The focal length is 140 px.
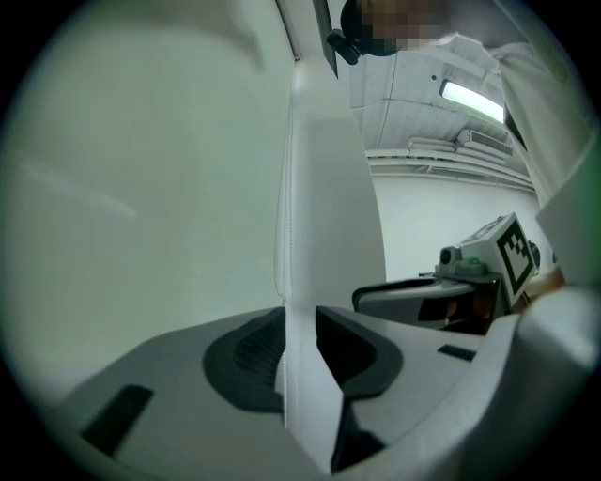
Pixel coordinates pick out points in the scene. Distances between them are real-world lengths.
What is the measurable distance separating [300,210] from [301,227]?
4.0cm

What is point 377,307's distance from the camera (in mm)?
106

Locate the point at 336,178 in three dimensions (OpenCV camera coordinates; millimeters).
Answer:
(80, -139, 301)

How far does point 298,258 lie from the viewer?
284 millimetres

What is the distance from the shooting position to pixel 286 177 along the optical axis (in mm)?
337

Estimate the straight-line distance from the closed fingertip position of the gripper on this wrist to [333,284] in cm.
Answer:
15.8

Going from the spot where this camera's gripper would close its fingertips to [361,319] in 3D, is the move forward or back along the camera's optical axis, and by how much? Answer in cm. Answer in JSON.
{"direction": "back", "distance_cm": 3.1}

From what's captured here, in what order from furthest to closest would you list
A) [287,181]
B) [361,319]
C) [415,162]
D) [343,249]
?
[415,162]
[287,181]
[343,249]
[361,319]

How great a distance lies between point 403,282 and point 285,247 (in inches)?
9.02

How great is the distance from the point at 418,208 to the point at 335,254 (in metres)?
2.25

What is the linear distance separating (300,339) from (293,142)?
1.619 feet

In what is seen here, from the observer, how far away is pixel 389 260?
5.503 ft

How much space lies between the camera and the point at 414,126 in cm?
127.1

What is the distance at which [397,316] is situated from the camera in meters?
0.10

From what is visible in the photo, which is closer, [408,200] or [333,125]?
[333,125]

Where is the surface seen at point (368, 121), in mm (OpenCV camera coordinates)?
(845, -1481, 1374)

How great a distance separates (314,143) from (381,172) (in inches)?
82.11

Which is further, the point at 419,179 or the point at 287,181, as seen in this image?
the point at 419,179

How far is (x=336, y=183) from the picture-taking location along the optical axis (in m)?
0.30

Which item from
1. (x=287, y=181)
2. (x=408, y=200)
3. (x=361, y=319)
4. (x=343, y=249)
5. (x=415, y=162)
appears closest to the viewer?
(x=361, y=319)

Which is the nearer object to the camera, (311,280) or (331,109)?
(311,280)

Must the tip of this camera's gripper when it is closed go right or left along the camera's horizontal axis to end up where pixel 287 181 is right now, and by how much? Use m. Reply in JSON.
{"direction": "left", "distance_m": 0.041}

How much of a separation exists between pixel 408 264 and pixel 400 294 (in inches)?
80.04

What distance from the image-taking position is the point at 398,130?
1.40 metres

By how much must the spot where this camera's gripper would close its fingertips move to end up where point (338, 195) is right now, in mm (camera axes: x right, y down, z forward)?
(72, -147, 181)

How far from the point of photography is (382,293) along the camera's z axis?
10.5cm

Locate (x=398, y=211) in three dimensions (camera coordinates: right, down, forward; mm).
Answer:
(1395, -393, 1778)
